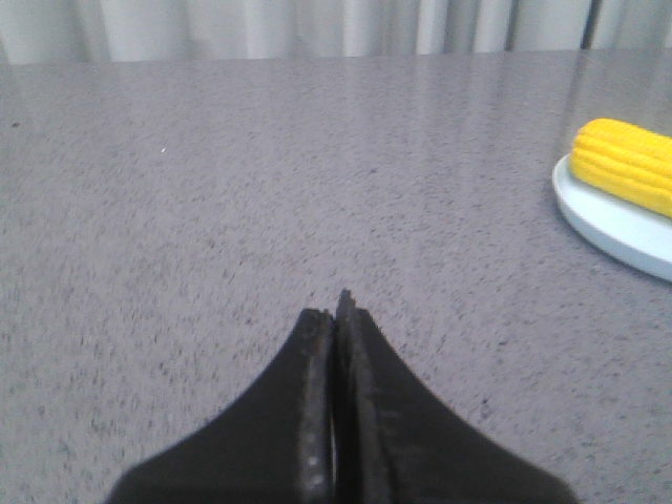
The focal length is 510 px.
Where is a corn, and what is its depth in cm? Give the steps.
Location: (622, 158)
Endpoints: (617, 195), (640, 128)
Size in pixels = sqrt((640 - 617)^2 + (195 - 128)^2) = 71 px
Real size: about 5.0 cm
Depth = focal length * real size / size in pixels = 510 * 5.0 / 71 = 35.9 cm
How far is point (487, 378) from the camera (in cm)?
25.2
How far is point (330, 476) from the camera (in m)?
0.067
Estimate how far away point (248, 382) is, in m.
0.249
